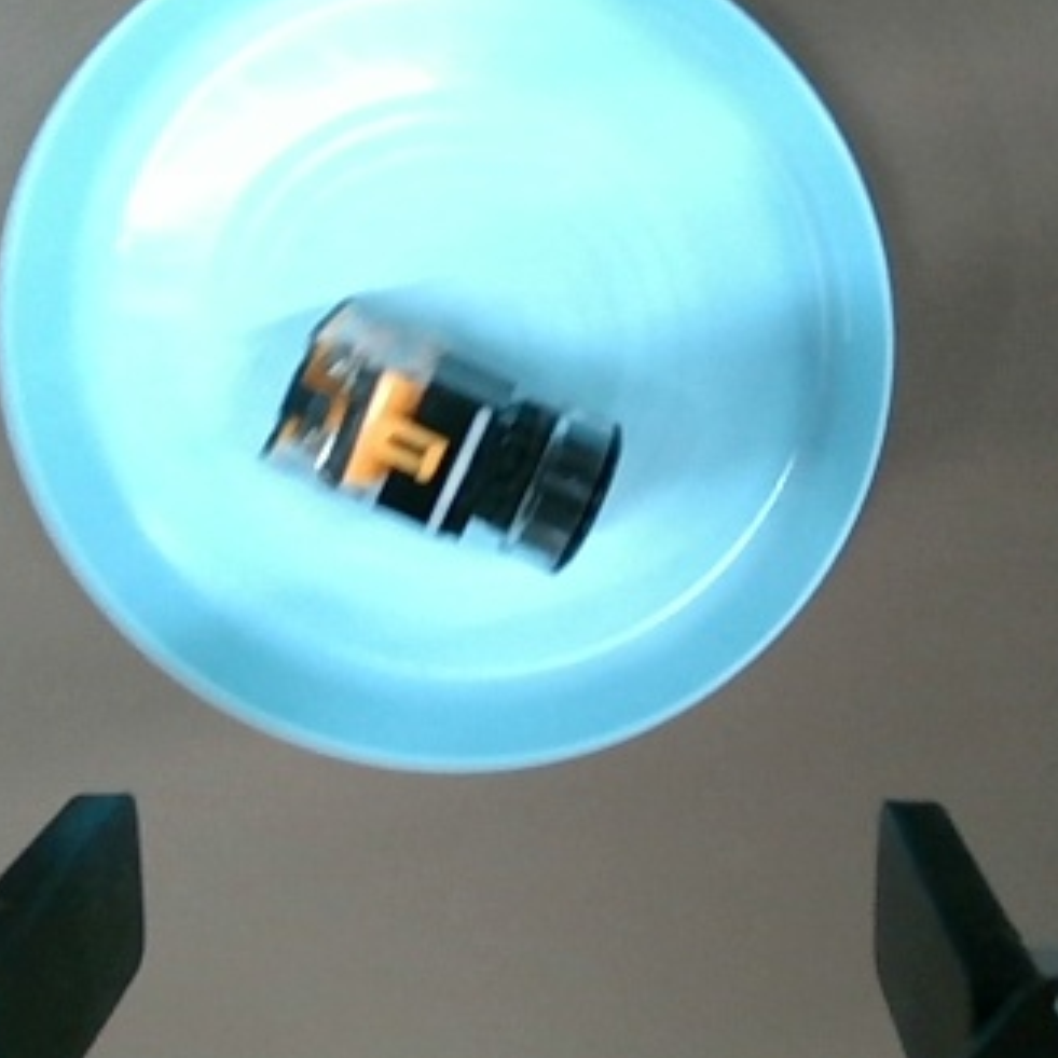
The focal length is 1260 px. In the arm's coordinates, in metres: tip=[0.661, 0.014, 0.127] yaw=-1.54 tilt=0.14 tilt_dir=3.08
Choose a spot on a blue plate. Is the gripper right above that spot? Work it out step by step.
Blue plate: at (156, 153)
Spot straight below the gripper: (546, 553)
Error right in the picture ~ -0.077 m
Error up in the picture ~ 0.090 m
Picture right, in the arm's axes = (cos(yaw), sin(yaw)) = (cos(-1.54), sin(-1.54)) = (0.031, -1.000)
Picture up, in the arm's axes = (-sin(yaw), cos(yaw)) = (1.000, 0.031)
Move = error right * picture right + error up * picture up = -0.077 * (0.031, -1.000) + 0.090 * (1.000, 0.031) = (0.088, 0.080) m
Goal = tip + move = (0.661, 0.014) + (0.088, 0.080) = (0.749, 0.094) m
Length of the move = sqrt(0.088**2 + 0.080**2) = 0.119 m
Lined up (within 0.02 m)? 0.119 >= 0.02, so no
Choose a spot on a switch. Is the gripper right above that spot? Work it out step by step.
Switch: at (438, 444)
Spot straight below the gripper: (546, 553)
Error right in the picture ~ -0.019 m
Error up in the picture ~ 0.035 m
Picture right, in the arm's axes = (cos(yaw), sin(yaw)) = (cos(-1.54), sin(-1.54)) = (0.031, -1.000)
Picture up, in the arm's axes = (-sin(yaw), cos(yaw)) = (1.000, 0.031)
Move = error right * picture right + error up * picture up = -0.019 * (0.031, -1.000) + 0.035 * (1.000, 0.031) = (0.034, 0.020) m
Goal = tip + move = (0.661, 0.014) + (0.034, 0.020) = (0.695, 0.034) m
Length of the move = sqrt(0.034**2 + 0.020**2) = 0.039 m
Lined up (within 0.02 m)? 0.039 >= 0.02, so no
